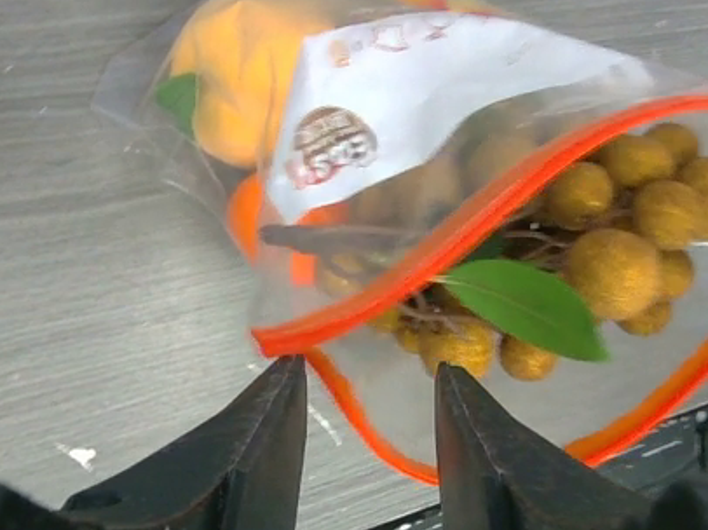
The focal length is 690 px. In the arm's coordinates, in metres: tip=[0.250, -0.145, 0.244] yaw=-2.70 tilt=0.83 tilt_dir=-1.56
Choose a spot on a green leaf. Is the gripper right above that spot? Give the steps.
Green leaf: at (525, 300)
Where the gripper would land: (186, 266)
Error right in the image: about 0.055 m
Error up in the image: about 0.009 m (measured parallel to the ground, though from here the point appears below the landing spot)
Image right, in the arm's axes = (cos(yaw), sin(yaw)) = (cos(-2.70), sin(-2.70)) = (-0.904, -0.427)
Image up, in the arm's axes = (-sin(yaw), cos(yaw)) = (0.427, -0.904)
Move = error right * image right + error up * image up = 0.055 * (-0.904, -0.427) + 0.009 * (0.427, -0.904) = (-0.046, -0.032) m
Target = tip + move = (0.250, -0.145) + (-0.046, -0.032) = (0.204, -0.177) m
Length of the move = sqrt((-0.046)^2 + (-0.032)^2) = 0.056 m
Lined up (within 0.02 m)? 0.056 >= 0.02, so no
